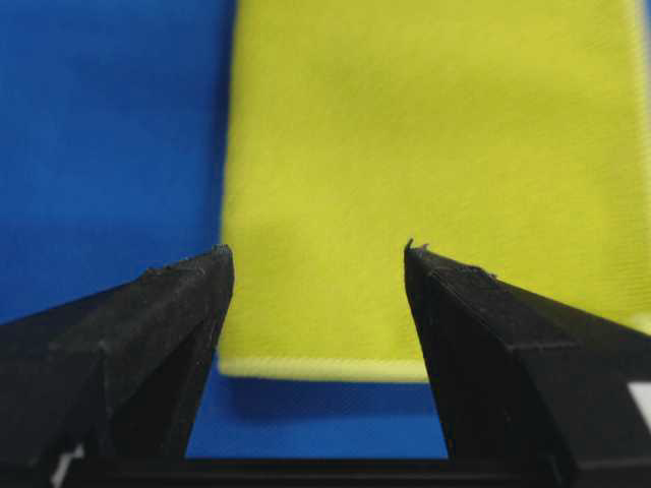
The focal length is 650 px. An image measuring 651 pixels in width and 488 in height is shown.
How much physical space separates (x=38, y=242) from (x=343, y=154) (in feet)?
0.34

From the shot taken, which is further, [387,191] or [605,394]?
[387,191]

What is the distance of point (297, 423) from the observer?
0.20m

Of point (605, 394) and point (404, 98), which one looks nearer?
point (605, 394)

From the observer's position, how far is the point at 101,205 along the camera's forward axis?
21.1 cm

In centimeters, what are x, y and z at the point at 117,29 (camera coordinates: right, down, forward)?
(-6.9, -7.4, 22.7)

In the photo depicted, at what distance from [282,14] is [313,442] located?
14.1 cm

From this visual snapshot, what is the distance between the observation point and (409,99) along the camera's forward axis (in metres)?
0.22

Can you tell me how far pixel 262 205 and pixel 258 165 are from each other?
14 millimetres

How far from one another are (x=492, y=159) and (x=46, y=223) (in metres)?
0.15

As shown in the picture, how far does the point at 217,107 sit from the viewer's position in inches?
8.62

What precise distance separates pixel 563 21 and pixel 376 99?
70 mm

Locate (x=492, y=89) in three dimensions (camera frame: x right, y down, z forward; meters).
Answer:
(0.060, -0.050, 0.216)

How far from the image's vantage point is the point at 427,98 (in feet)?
0.71

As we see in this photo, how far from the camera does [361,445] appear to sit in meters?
0.19

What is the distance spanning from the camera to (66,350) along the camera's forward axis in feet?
0.26

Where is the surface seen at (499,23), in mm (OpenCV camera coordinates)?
(64, -74, 221)

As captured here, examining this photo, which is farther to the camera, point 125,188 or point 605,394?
point 125,188

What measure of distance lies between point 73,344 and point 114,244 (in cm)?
13.3

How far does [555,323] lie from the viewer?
90 mm

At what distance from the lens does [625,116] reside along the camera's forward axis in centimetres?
21.3
